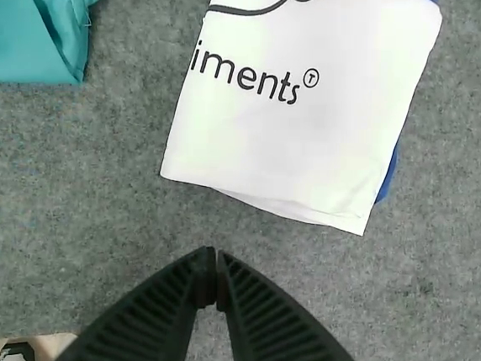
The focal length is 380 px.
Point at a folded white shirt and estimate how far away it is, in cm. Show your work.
Pixel: (300, 122)
Edges: (193, 54), (405, 120)
Span in pixels = √((405 − 193)² + (120 − 54)²) = 222 px
Actual span ≈ 14.0 cm
Distance from the camera = focal length × actual span ÷ span in pixels = 380 × 14.0 ÷ 222 = 24.0 cm
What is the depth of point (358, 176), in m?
0.245
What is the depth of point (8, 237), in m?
0.240
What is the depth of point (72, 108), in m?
0.243
